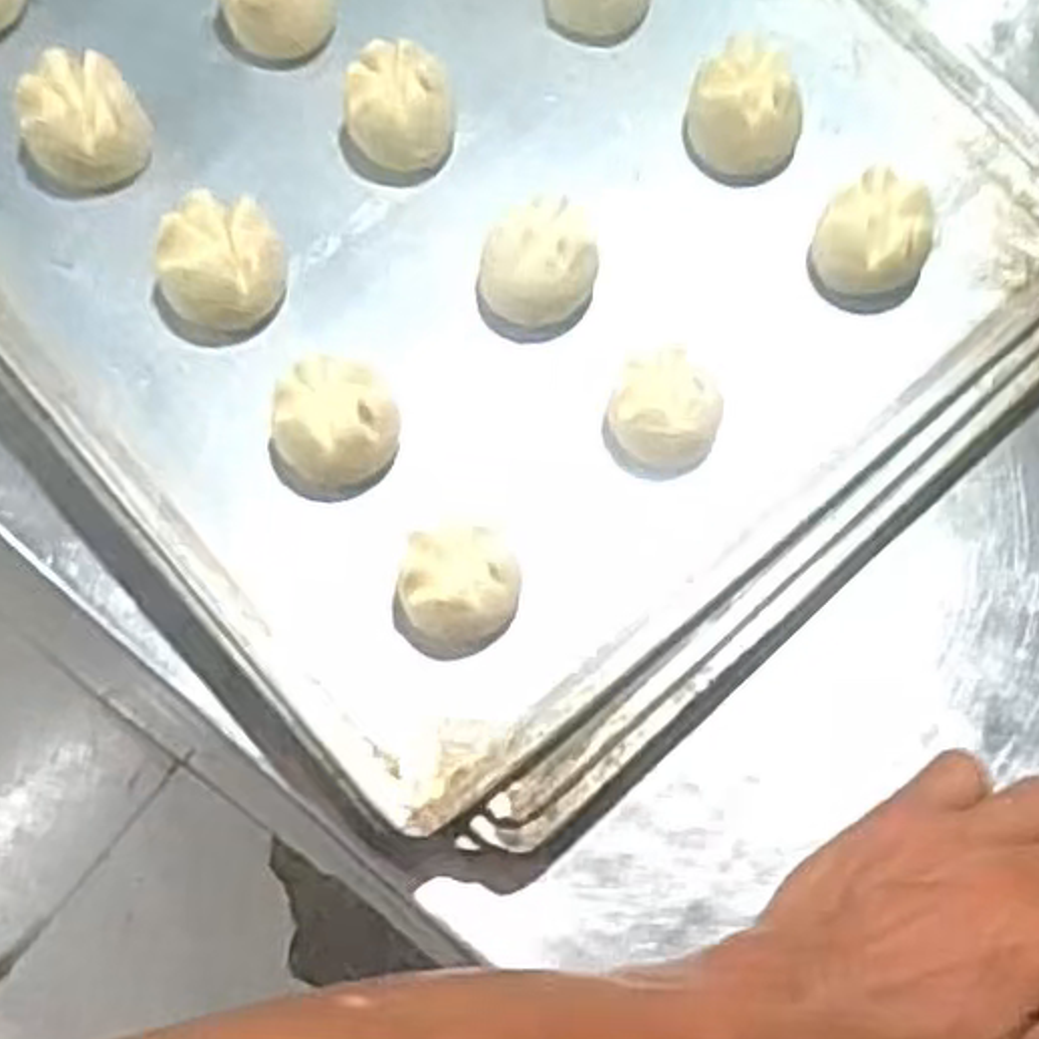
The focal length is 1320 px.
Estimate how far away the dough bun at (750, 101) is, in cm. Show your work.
Edges: (742, 35), (742, 186)
Physical span: about 5.5 cm
Span in pixels = 186 - 35 = 151 px
Depth = focal length * physical span / span in pixels = 1320 * 5.5 / 151 = 48.1 cm
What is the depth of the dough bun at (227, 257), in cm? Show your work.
Edges: (203, 188), (203, 343)
Physical span: about 5.3 cm
Span in pixels = 343 - 188 = 155 px
Depth = focal length * physical span / span in pixels = 1320 * 5.3 / 155 = 45.1 cm
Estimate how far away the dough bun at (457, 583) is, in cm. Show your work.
Edges: (457, 523), (457, 659)
Physical span: about 4.5 cm
Span in pixels = 659 - 523 = 136 px
Depth = focal length * physical span / span in pixels = 1320 * 4.5 / 136 = 43.7 cm
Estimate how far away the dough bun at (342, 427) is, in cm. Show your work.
Edges: (333, 355), (333, 501)
Physical span: about 5.0 cm
Span in pixels = 501 - 355 = 146 px
Depth = focal length * physical span / span in pixels = 1320 * 5.0 / 146 = 45.2 cm
